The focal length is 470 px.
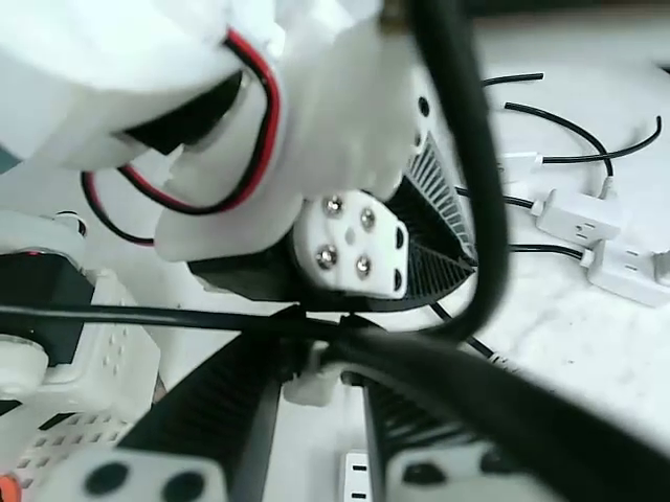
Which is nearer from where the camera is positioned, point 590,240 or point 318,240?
point 318,240

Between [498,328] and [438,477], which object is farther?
[498,328]

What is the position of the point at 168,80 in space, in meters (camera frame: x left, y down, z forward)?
(0.025, -0.024, 0.066)

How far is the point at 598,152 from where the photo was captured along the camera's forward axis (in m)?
0.376

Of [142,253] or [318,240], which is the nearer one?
[318,240]

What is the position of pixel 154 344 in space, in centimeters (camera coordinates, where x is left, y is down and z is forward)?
(10.2, 5.0, 25.1)

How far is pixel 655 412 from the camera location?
26.6 cm

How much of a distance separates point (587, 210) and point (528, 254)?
46mm

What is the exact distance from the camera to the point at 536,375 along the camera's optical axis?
10.84 inches

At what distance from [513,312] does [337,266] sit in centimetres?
22.7

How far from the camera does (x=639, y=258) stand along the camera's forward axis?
0.296m

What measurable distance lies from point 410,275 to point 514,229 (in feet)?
0.746

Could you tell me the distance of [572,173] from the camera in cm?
36.2

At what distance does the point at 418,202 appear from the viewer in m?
0.138

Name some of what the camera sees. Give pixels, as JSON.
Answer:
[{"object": "black cable", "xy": [158, 317]}]

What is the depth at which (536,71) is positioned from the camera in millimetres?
432

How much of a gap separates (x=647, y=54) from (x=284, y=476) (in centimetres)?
49.0

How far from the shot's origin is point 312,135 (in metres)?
0.081
